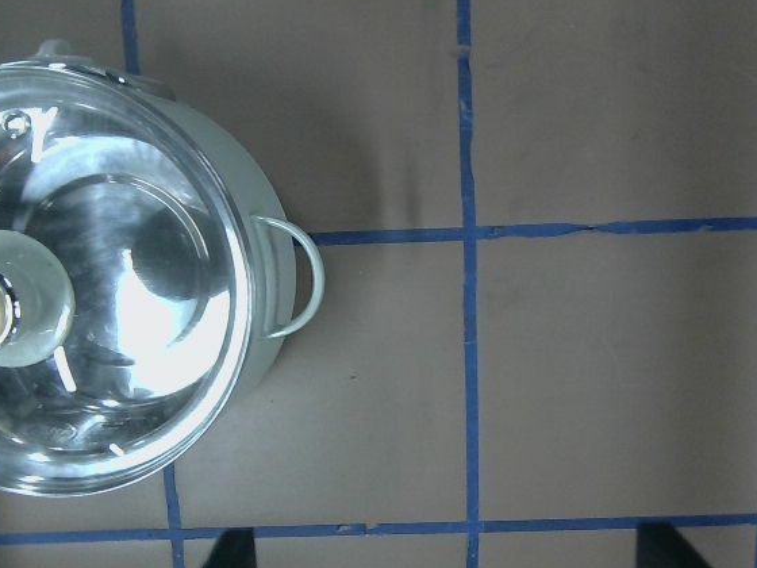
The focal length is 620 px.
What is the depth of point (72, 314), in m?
0.32
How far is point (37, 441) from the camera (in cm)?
38.2
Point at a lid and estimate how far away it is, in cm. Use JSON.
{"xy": [116, 265], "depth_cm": 42.1}
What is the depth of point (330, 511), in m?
0.51
